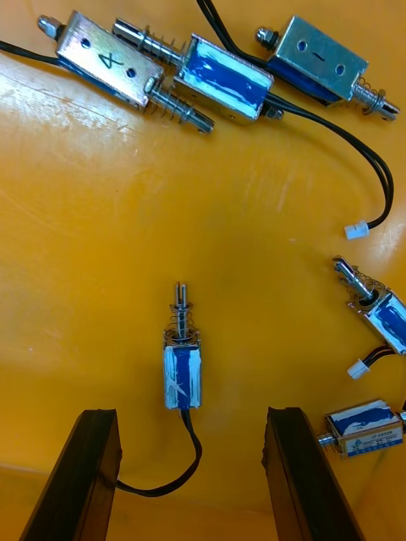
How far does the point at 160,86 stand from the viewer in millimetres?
110

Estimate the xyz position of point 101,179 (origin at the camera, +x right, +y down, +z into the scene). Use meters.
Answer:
(-0.034, -0.031, 0.123)

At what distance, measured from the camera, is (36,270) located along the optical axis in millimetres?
130

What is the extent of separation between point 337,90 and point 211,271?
0.257 feet

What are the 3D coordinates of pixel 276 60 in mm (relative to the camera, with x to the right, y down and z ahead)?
(27, -66, 108)

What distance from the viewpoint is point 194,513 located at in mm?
164

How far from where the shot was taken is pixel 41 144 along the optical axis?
118 millimetres

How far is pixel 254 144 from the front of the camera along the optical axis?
12.6 cm

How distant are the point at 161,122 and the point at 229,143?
0.026 metres

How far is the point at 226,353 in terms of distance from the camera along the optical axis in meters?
0.147

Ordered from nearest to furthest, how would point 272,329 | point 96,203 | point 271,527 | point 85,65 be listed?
point 85,65, point 96,203, point 272,329, point 271,527

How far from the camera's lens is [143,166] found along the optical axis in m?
0.123

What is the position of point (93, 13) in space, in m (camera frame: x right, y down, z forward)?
(-0.033, -0.082, 0.108)

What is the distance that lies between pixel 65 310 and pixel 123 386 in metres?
0.043

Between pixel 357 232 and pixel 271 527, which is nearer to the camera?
pixel 357 232

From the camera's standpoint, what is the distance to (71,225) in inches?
4.98

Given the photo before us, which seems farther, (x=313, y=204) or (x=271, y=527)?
(x=271, y=527)

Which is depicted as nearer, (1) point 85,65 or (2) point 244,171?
(1) point 85,65

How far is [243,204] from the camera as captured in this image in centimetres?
13.1

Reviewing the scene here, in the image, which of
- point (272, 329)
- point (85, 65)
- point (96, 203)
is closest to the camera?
point (85, 65)

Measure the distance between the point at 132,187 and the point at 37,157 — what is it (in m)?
0.035

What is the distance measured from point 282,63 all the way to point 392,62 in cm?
4.8

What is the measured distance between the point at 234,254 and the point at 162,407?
0.078 meters
